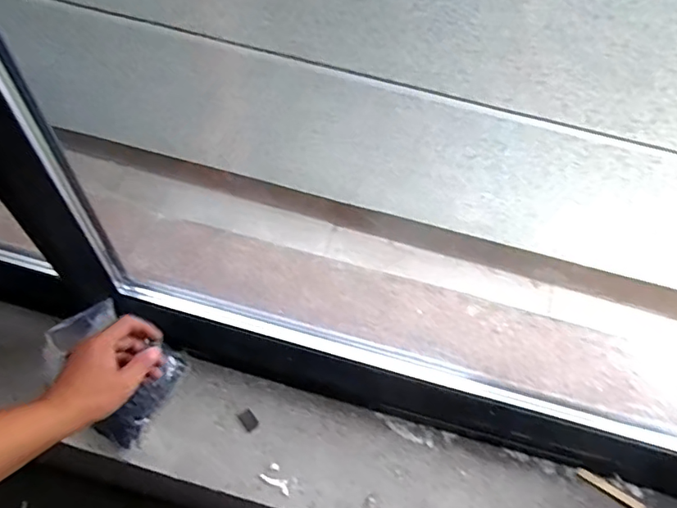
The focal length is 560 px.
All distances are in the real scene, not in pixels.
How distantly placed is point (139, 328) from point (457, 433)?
0.55m

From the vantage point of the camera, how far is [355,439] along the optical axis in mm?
890

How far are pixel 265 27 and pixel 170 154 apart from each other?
29.14 inches

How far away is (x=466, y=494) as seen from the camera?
0.88 metres

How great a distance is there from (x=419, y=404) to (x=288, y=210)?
1.15 metres

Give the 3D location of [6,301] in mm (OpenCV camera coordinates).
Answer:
(-596, 86, 996)

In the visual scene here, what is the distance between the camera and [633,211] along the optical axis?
156.6 cm

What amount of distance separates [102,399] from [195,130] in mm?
1391

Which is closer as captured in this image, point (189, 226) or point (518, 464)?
point (518, 464)

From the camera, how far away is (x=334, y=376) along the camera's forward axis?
923 millimetres

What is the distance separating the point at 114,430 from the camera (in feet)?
2.90

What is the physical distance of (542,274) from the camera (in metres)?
1.89

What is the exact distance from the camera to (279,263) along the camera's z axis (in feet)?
3.45

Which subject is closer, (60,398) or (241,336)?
(60,398)

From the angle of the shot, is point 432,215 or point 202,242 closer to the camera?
point 202,242

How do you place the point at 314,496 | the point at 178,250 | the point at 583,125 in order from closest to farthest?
the point at 314,496, the point at 178,250, the point at 583,125

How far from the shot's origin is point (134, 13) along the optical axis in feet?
4.82

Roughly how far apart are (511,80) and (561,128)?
0.18m

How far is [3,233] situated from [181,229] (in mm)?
422

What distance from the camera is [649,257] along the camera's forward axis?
1688mm

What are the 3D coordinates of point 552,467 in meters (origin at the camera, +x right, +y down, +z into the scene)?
(0.347, 0.347, 0.902)

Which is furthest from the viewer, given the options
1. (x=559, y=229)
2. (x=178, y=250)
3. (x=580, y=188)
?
(x=559, y=229)

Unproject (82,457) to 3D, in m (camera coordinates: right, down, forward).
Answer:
(-0.614, 0.488, 1.332)
